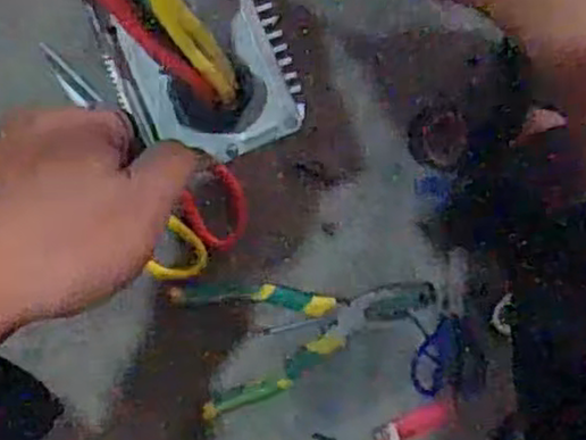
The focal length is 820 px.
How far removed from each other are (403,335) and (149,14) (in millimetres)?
513

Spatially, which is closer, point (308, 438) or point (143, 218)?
point (143, 218)

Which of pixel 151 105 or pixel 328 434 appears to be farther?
pixel 328 434

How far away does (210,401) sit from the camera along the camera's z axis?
0.716 metres

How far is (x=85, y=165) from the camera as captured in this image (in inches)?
11.70

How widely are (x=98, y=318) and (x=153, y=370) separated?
0.214 ft

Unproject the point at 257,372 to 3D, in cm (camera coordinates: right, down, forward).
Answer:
(-3.2, 13.4, 72.6)

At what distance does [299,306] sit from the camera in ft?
2.391

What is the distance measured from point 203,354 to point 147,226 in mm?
424

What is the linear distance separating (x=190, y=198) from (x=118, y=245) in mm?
391

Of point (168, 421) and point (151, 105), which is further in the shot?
point (168, 421)

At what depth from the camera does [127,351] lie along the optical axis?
707 mm

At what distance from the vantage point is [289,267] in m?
0.725

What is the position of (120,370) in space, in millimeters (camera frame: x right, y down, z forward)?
(-148, 129, 708)

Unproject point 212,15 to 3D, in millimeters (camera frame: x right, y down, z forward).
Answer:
(-35, -89, 354)

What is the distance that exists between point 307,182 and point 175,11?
0.437 metres

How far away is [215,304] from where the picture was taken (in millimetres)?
708

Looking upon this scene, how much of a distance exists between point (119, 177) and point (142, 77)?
0.220ft

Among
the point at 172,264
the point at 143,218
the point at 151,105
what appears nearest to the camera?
the point at 143,218

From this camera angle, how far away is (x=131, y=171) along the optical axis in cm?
30.3

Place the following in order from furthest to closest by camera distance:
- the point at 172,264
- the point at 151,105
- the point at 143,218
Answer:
1. the point at 172,264
2. the point at 151,105
3. the point at 143,218

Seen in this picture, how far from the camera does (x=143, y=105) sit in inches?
13.75

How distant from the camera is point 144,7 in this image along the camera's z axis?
0.279m
